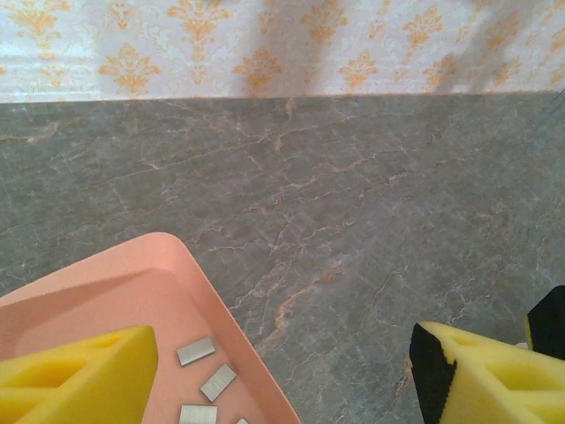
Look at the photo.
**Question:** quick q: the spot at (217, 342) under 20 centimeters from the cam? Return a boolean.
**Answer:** false

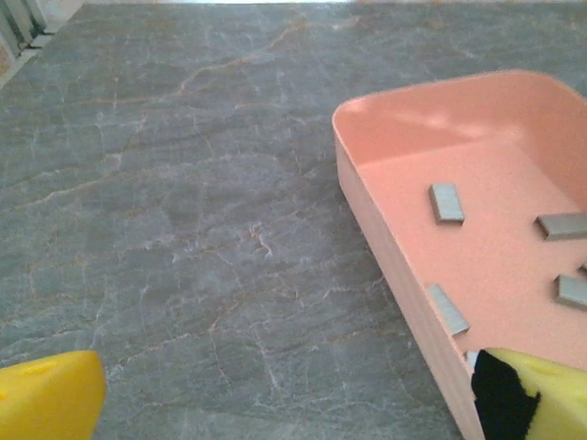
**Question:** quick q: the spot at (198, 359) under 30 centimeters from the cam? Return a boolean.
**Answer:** true

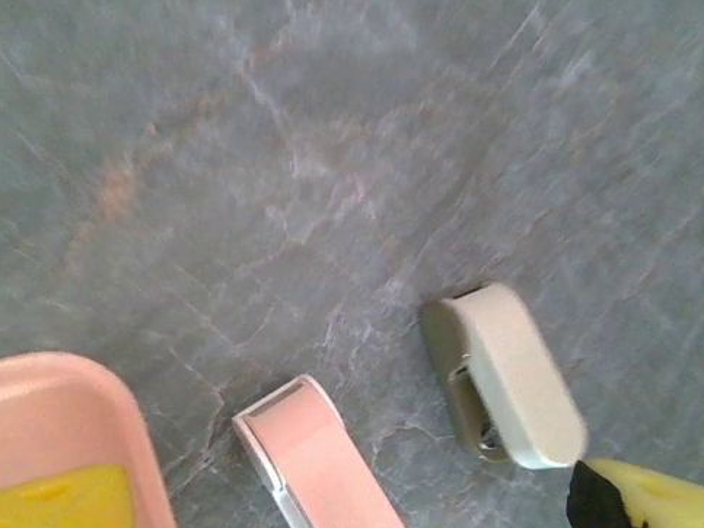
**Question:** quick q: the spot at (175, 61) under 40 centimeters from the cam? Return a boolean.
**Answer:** true

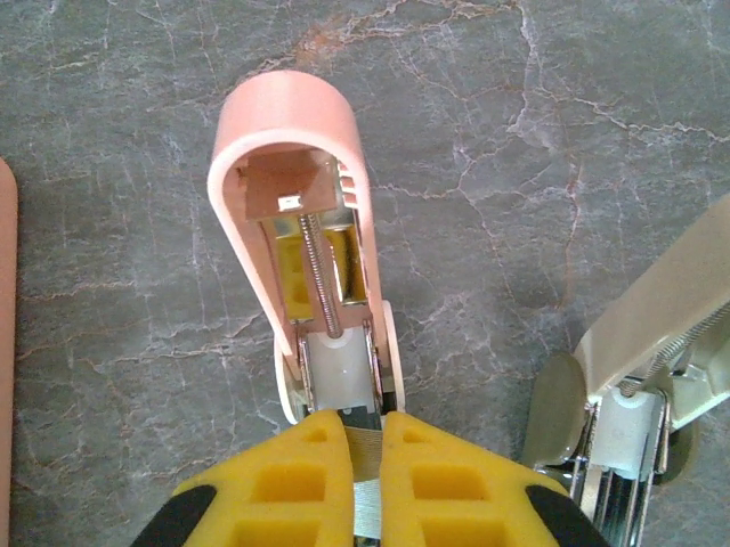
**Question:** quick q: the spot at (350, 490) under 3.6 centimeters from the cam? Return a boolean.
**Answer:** false

